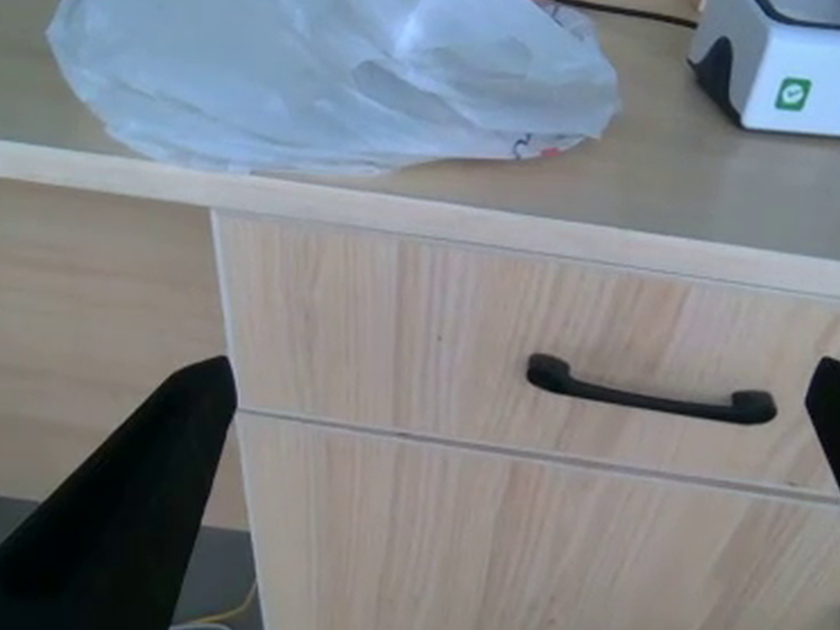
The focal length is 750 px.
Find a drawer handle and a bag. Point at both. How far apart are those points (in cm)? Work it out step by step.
Drawer handle: at (551, 375), depth ≈ 40.3 cm
Bag: at (354, 80), depth ≈ 32.2 cm
Offset across the image ≈ 15.4 cm
Depth offset = 40.3 - 32.2 = 8.1 cm
Total distance = sqrt(offset across the image^2 + depth offset^2) = sqrt(15.4^2 + 8.1^2) = 17.4 cm
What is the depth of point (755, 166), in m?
0.405
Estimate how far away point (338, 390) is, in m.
0.448
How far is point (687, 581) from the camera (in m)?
0.531
